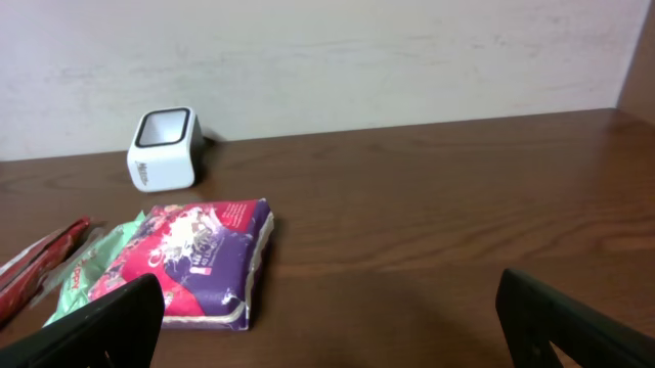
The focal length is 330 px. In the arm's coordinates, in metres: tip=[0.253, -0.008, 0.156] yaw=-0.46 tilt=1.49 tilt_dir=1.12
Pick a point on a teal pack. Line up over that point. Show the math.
Teal pack: pixel (94, 261)
Spot straight below the gripper: below the picture
Gap right in the picture ≈ -0.211 m
Gap up in the picture ≈ 0.150 m
Picture right, in the arm's axes = (cos(yaw), sin(yaw)) = (cos(-0.46), sin(-0.46)) = (0.896, -0.444)
Picture up, in the arm's axes = (-sin(yaw), cos(yaw)) = (0.444, 0.896)
Move = gap right × picture right + gap up × picture up = -0.211 × (0.896, -0.444) + 0.150 × (0.444, 0.896) = (-0.122, 0.228) m
Goal = tip + move = (0.253, -0.008) + (-0.122, 0.228) = (0.131, 0.220) m
Distance to move = √((-0.122)² + 0.228²) = 0.259 m
Lined up before moving (within 0.02 m)? 0.259 ≥ 0.02, so no
